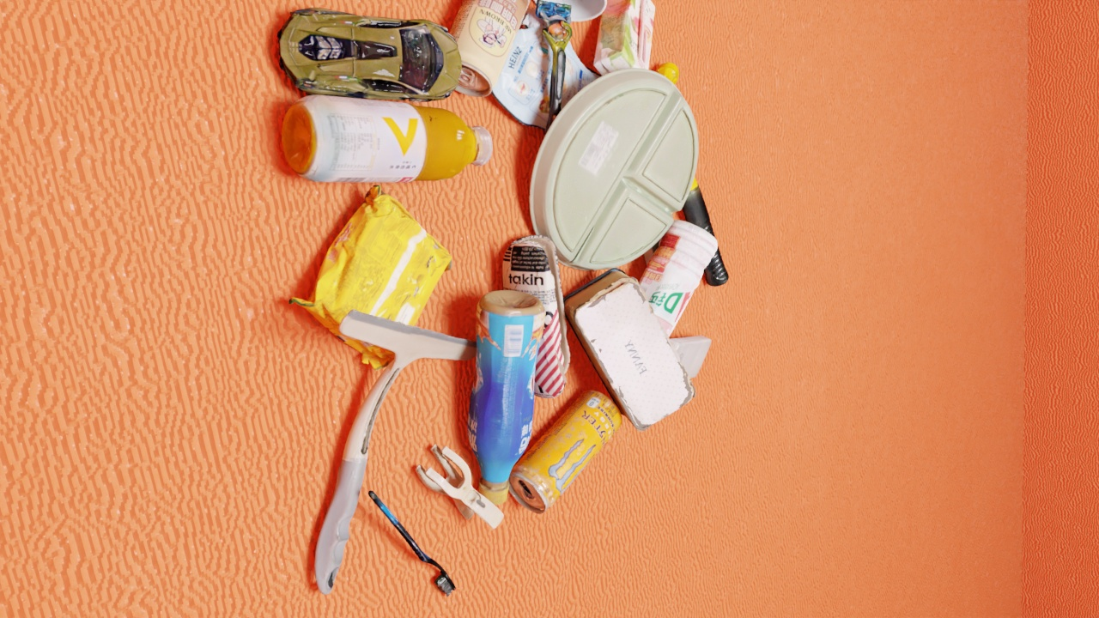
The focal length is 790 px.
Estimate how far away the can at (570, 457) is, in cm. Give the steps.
Opposite edges: (609, 398), (518, 502)
Physical size across the view ≈ 15.2 cm
Apparent size = √((609 - 518)² + (502 - 398)²) = 138 px
Distance from the camera = focal length × physical size / apparent size = 790 × 15.2 / 138 = 87.0 cm
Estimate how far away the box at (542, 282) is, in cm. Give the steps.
Opposite edges: (525, 237), (548, 398)
Physical size across the view ≈ 16.9 cm
Apparent size = √((548 - 525)² + (398 - 237)²) = 163 px
Distance from the camera = focal length × physical size / apparent size = 790 × 16.9 / 163 = 81.9 cm
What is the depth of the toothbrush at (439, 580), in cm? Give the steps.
Opposite edges: (372, 490), (449, 594)
Physical size across the view ≈ 12.1 cm
Apparent size = √((449 - 372)² + (594 - 490)²) = 129 px
Distance from the camera = focal length × physical size / apparent size = 790 × 12.1 / 129 = 74.1 cm
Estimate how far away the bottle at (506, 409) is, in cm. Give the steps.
Opposite edges: (511, 289), (495, 504)
Physical size across the view ≈ 21.2 cm
Apparent size = √((511 - 495)² + (504 - 289)²) = 216 px
Distance from the camera = focal length × physical size / apparent size = 790 × 21.2 / 216 = 77.5 cm
